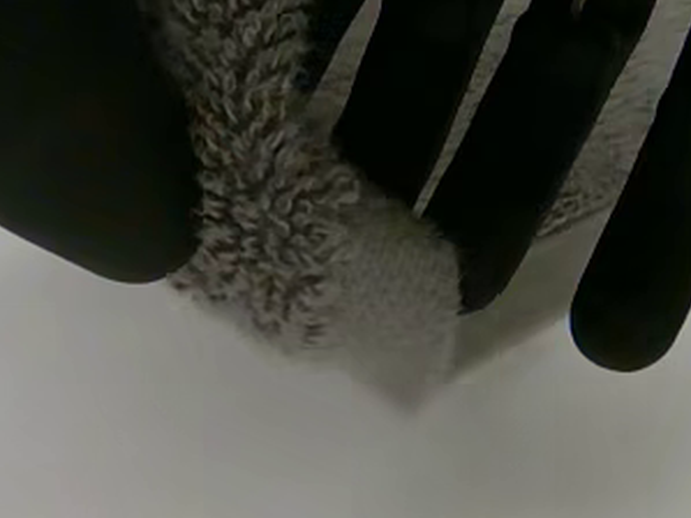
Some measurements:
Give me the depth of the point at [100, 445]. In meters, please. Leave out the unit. 0.24
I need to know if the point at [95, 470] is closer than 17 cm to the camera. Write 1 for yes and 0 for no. 0
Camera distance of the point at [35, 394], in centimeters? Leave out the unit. 24
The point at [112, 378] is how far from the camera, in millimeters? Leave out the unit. 243
